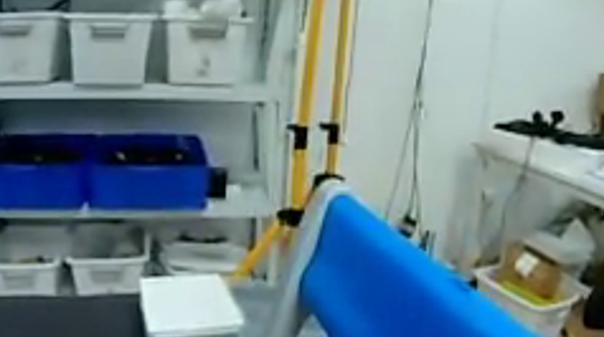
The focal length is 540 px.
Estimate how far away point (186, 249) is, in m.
2.069
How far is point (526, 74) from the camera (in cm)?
282.9
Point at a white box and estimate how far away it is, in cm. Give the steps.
Pixel: (191, 312)
Edges: (145, 328), (242, 328)
Size in pixels = 242 − 145 = 97 px
Actual size ≈ 10.3 cm
Distance = focal length × actual size / size in pixels = 540 × 10.3 / 97 = 57.3 cm
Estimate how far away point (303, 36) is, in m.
1.926
